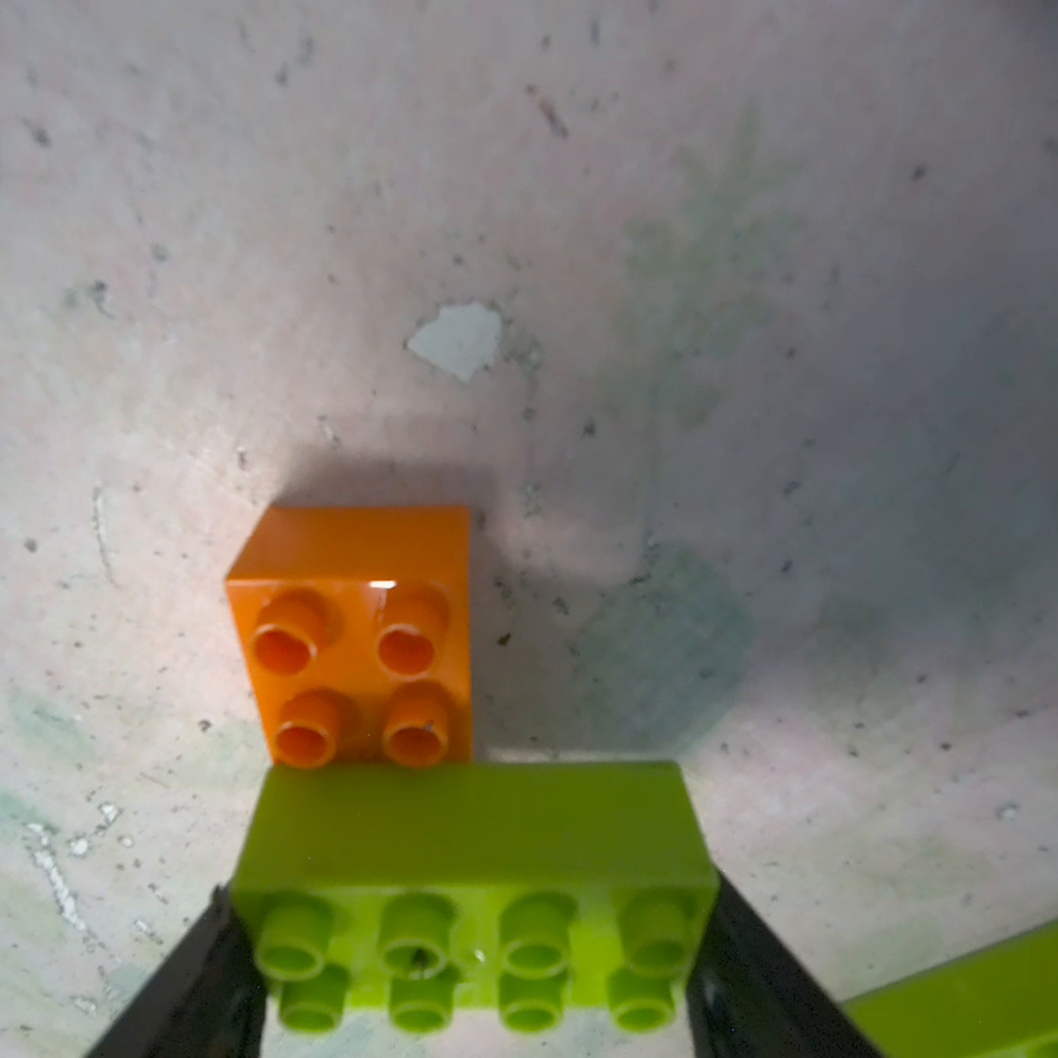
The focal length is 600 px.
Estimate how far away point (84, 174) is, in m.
0.071
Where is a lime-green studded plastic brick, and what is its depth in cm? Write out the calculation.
Location: (512, 887)
Opposite edges: (233, 900), (714, 896)
Size in pixels = √((714 - 233)² + (900 - 896)²) = 481 px
Actual size ≈ 6.0 cm
Depth = focal length × actual size / size in pixels = 600 × 6.0 / 481 = 7.5 cm
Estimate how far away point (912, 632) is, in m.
0.101
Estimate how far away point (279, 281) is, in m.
0.077
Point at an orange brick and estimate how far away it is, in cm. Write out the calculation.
Location: (347, 582)
Opposite edges: (240, 638), (468, 636)
Size in pixels = √((468 - 240)² + (638 - 636)²) = 228 px
Actual size ≈ 2.9 cm
Depth = focal length × actual size / size in pixels = 600 × 2.9 / 228 = 7.6 cm
